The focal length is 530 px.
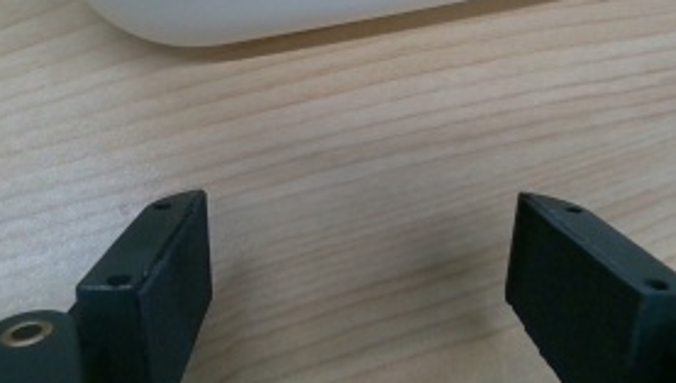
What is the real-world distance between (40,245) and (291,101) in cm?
6.5

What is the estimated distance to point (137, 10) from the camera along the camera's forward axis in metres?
0.113

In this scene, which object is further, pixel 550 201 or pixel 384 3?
pixel 384 3

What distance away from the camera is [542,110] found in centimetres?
13.8

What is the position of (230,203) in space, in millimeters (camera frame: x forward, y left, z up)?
(117, 24, -3)

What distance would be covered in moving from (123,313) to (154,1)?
0.074m

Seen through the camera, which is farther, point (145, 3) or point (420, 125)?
point (420, 125)

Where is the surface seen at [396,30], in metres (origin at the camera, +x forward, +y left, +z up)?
(0.145, -0.016, 0.043)

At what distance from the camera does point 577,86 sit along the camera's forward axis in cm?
14.3

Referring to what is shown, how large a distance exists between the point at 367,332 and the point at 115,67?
0.088 metres

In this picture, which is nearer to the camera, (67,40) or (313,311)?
(313,311)

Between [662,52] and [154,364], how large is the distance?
15.4cm

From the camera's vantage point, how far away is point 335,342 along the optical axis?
10.6 centimetres

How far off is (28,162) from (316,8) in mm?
74

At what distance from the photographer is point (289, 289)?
110 millimetres

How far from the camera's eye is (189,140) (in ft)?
0.403

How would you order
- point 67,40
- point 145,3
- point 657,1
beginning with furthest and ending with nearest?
1. point 657,1
2. point 67,40
3. point 145,3

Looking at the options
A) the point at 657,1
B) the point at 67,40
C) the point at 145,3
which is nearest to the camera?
the point at 145,3

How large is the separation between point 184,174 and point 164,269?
0.052 metres

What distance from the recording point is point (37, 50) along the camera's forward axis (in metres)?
0.129

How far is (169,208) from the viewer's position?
8.4 centimetres

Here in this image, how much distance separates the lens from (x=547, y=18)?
153 millimetres

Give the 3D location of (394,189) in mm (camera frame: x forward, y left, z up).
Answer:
(123, -13, 0)
